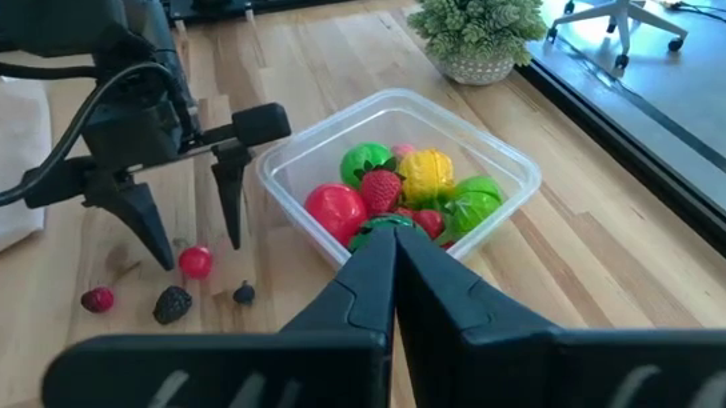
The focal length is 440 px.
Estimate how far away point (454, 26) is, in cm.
46.0
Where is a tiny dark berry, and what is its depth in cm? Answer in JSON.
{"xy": [175, 299], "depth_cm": 31.7}
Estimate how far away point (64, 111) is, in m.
0.518
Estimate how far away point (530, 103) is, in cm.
50.9
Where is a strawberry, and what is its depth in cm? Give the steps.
Position in the image: (382, 182)
Opposite edges: (360, 192), (399, 192)
Apparent size = 399 - 360 = 39 px
True size ≈ 3.1 cm
Depth = focal length × true size / apparent size = 440 × 3.1 / 39 = 35.0 cm
